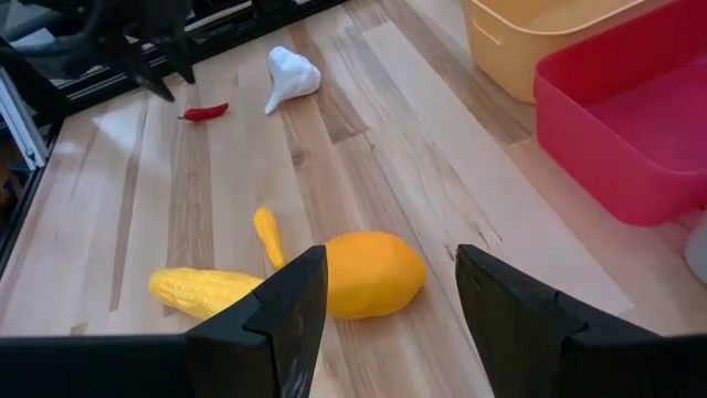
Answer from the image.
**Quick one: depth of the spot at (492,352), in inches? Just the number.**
3.3

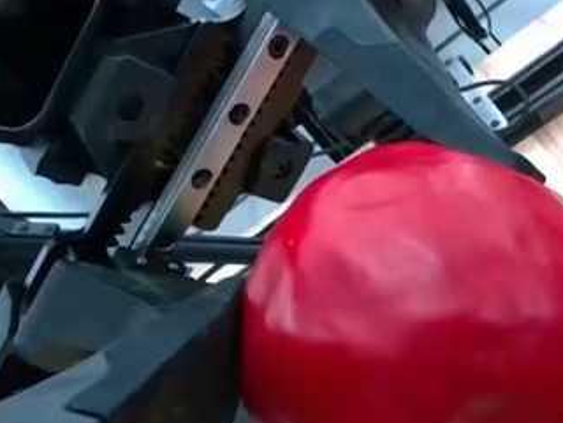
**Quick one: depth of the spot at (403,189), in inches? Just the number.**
3.4

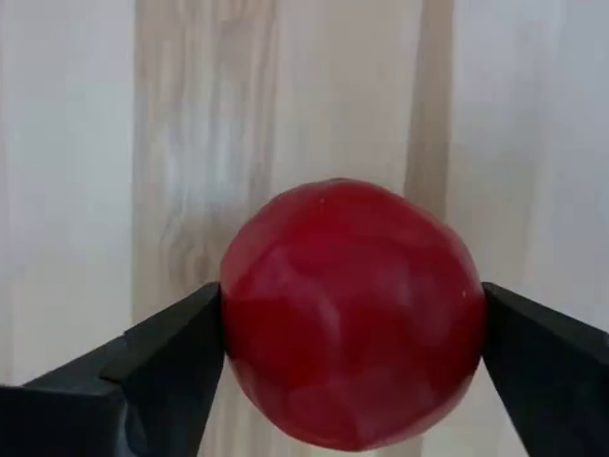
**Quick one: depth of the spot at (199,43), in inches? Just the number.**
5.3

